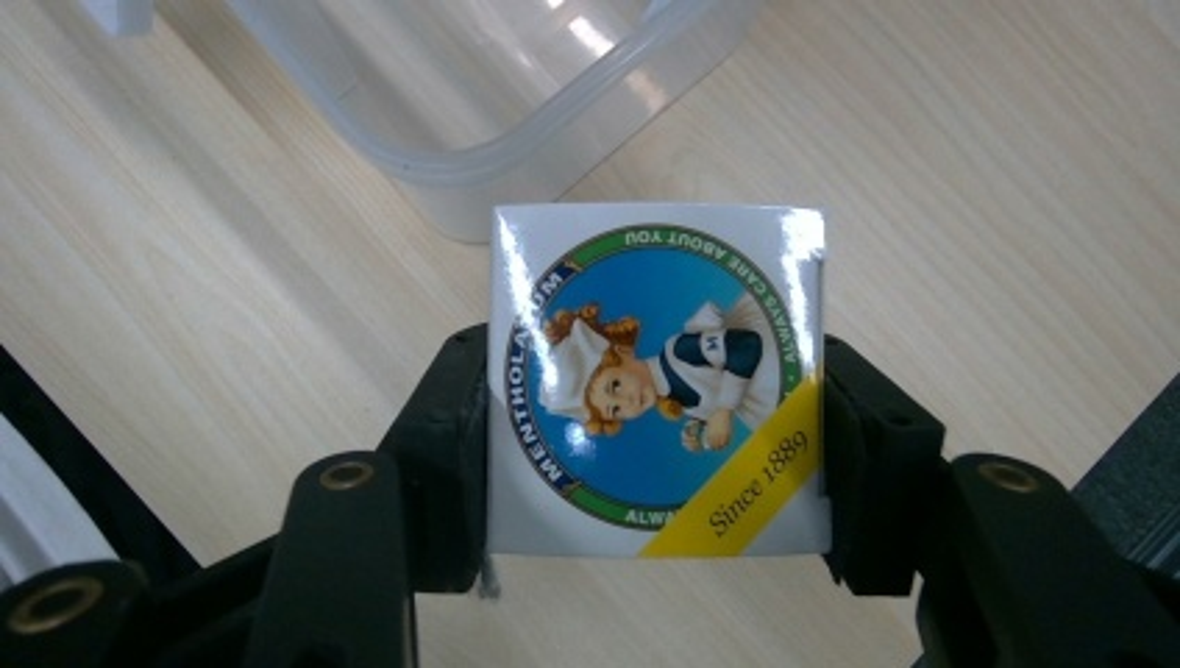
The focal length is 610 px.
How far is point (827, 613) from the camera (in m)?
0.253
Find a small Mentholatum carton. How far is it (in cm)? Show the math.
Position in the image: (658, 329)
Edges: (658, 204), (658, 555)
Apparent size = 555 - 204 = 351 px
Real size ≈ 4.8 cm
Distance = focal length × real size / apparent size = 610 × 4.8 / 351 = 8.3 cm
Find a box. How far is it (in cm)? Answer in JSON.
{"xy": [485, 93], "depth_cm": 25.9}
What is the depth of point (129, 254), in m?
0.241
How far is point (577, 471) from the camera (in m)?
0.082
